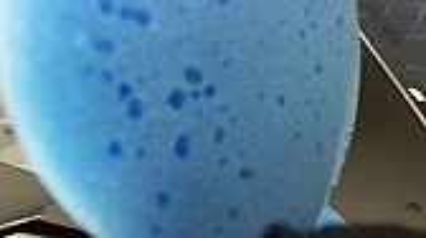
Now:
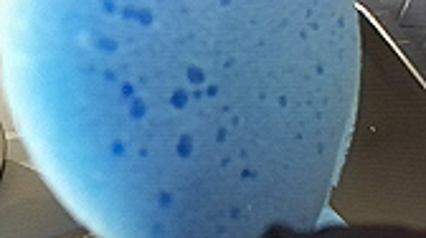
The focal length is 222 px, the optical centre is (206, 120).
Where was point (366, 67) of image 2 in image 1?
hidden
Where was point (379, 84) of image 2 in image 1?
hidden
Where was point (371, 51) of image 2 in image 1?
hidden
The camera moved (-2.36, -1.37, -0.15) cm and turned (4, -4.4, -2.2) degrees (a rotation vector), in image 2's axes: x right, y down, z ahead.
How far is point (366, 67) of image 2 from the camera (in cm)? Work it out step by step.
In image 1: hidden, so can't triangulate
Estimated depth: about 20.4 cm
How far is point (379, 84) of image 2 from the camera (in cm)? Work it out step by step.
In image 1: hidden, so can't triangulate
Estimated depth: about 20.2 cm
